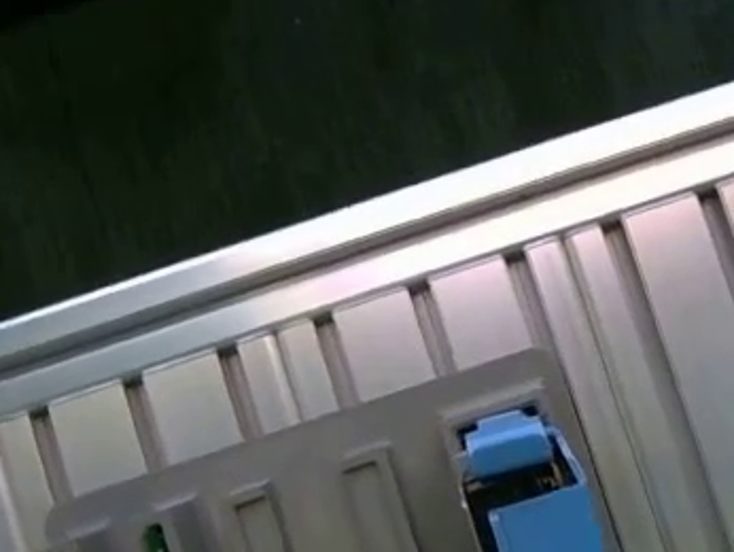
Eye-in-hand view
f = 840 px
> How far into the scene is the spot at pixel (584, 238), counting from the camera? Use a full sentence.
The z-distance from the camera to the spot at pixel (584, 238) is 0.32 metres.
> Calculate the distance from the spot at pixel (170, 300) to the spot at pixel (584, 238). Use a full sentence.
The spot at pixel (584, 238) lies at a distance from the spot at pixel (170, 300) of about 0.16 metres.
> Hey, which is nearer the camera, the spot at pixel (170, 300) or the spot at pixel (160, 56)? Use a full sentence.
Of the spot at pixel (170, 300) and the spot at pixel (160, 56), the camera is closer to the spot at pixel (170, 300).
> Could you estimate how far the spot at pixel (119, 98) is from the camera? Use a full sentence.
The distance between the camera and the spot at pixel (119, 98) comes out to 1.25 metres.
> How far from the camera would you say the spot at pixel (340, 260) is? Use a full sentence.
The z-distance from the camera to the spot at pixel (340, 260) is 0.34 metres.
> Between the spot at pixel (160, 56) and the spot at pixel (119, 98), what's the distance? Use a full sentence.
The direct distance between the spot at pixel (160, 56) and the spot at pixel (119, 98) works out to 0.08 metres.
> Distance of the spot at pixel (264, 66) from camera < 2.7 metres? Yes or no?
Yes.
